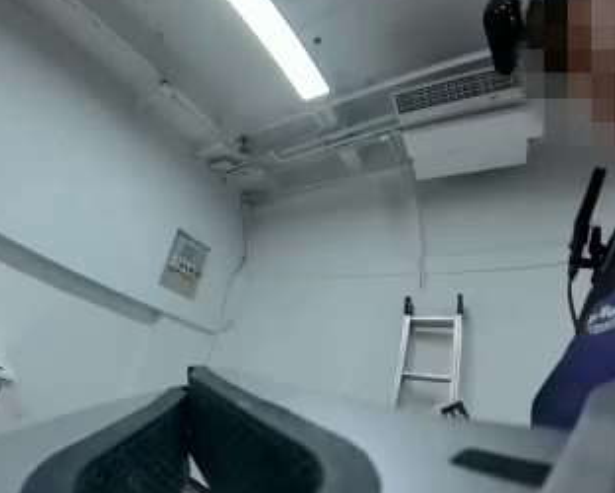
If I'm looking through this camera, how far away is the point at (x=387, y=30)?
about 1.94 m

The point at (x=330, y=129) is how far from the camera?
about 2.58 m

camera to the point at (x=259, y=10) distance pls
about 1.28 m

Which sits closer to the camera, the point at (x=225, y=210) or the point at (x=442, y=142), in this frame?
the point at (x=442, y=142)

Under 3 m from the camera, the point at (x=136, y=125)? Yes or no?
yes

